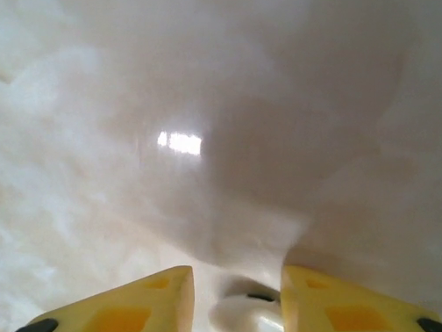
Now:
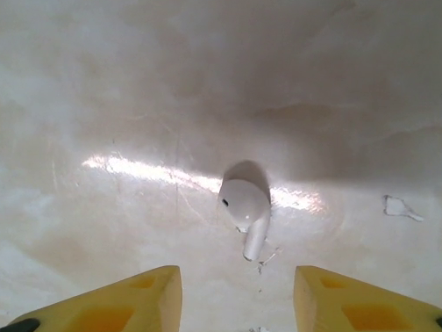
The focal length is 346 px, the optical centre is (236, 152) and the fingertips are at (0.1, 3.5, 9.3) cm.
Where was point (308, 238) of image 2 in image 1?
out of view
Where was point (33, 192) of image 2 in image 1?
[40, 262]
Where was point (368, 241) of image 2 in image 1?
out of view
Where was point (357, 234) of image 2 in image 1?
out of view
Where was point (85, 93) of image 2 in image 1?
[74, 191]
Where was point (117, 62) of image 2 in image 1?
[100, 168]
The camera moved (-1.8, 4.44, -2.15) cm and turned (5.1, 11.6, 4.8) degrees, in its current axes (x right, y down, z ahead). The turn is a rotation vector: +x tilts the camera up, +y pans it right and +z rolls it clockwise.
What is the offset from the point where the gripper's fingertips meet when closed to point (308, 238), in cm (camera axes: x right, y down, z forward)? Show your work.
In image 1: out of view, so can't triangulate
Depth by eye ≈ 12.6 cm
Right of the camera = (x − centre x) × depth / focal length = (308 − 236) × 12.6 / 346 = 2.6 cm
Down from the camera = (y − centre y) × depth / focal length = (238 − 152) × 12.6 / 346 = 3.1 cm
From the fingertips = (right, down, depth) − fingertips = (2.6, 3.1, 12.6) − (0.1, 3.5, 9.3) = (2.5, -0.4, 3.3) cm
Between the fingers? no
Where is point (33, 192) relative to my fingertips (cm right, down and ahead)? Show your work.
In image 1: (40, 262)
Lens distortion: small
With the camera's turn undone = (40, 262) rotated by (-5.1, -11.6, -4.8) degrees = (-63, 340)
Disparity in y = 340 − 192 = 148 px
Pixels from centre = 340 − 152 = 188 px
Depth = (focal length × move down − pixels from centre × move ahead) / disparity = (346 × 4.44 − 188 × (-2.15)) / 148 = (1536.24 − (-404.2)) / 148 = 1940.44 / 148 = 13.1 cm
Right of the camera = (x − centre x) × depth / focal length = (33 − 236) × 13.1 / 346 = -7.7 cm
Down from the camera = (y − centre y) × depth / focal length = (192 − 152) × 13.1 / 346 = 1.5 cm
From the fingertips = (right, down, depth) − fingertips = (-7.7, 1.5, 13.1) − (0.1, 3.5, 9.3) = (-7.8, -2.0, 3.8) cm
Between the fingers? no
